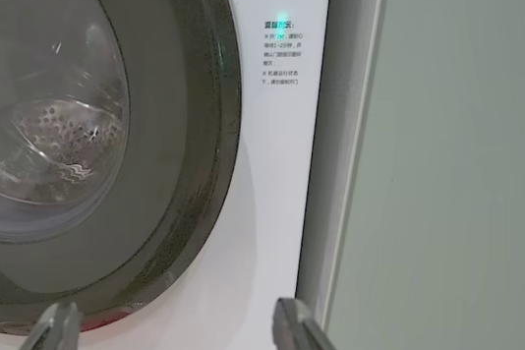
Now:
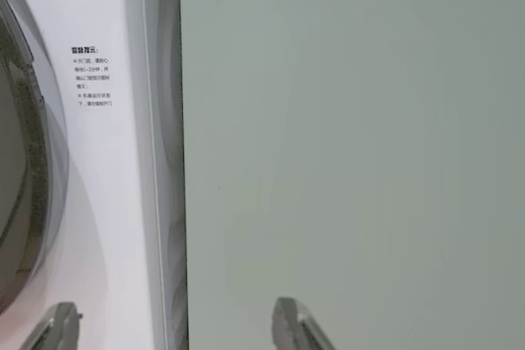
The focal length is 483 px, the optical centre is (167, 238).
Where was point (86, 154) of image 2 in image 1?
[257, 135]
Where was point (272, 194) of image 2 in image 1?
[448, 177]
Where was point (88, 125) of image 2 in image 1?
[268, 104]
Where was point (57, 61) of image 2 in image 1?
[245, 36]
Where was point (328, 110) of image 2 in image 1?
[523, 92]
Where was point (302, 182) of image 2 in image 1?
[482, 165]
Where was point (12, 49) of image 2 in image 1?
[215, 21]
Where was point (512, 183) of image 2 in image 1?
out of view
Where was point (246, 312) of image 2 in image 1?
[396, 298]
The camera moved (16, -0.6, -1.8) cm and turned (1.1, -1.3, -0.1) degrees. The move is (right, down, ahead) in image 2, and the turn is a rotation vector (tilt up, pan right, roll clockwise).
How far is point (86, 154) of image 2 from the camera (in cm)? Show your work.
In image 1: (257, 135)
Lens distortion: small
Without the rotation = (257, 135) rotated by (-1.1, 1.3, 0.1) degrees = (268, 144)
Parallax in x = 268 - 86 = 182 px
Pixels from centre = 268 - 167 = 101 px
Depth = (focal length * move right - pixels from centre * move ahead) / parallax = (483 * 16 - 101 * (-1.8)) / 182 = (7728 - (-181.8)) / 182 = 7909.8 / 182 = 43.5 cm
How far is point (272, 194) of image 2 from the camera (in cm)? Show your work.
In image 1: (448, 177)
Lens distortion: small
Without the rotation = (448, 177) rotated by (-1.1, 1.3, 0.1) degrees = (462, 186)
Parallax in x = 462 - 272 = 190 px
Pixels from centre = 462 - 167 = 295 px
Depth = (focal length * move right - pixels from centre * move ahead) / parallax = (483 * 16 - 295 * (-1.8)) / 190 = (7728 - (-531)) / 190 = 8259 / 190 = 43.5 cm
